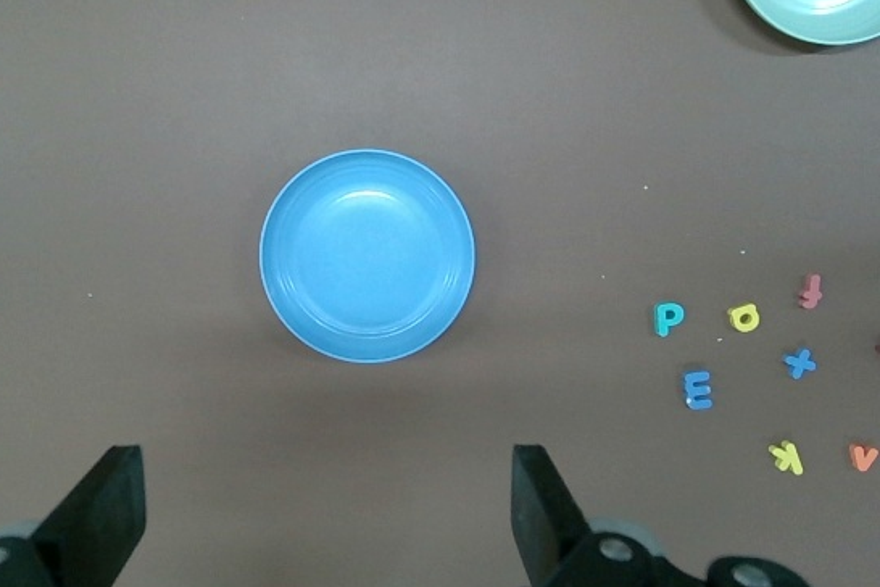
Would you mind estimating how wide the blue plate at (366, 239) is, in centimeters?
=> about 19.7 cm
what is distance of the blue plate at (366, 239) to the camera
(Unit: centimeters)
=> about 58.9 cm
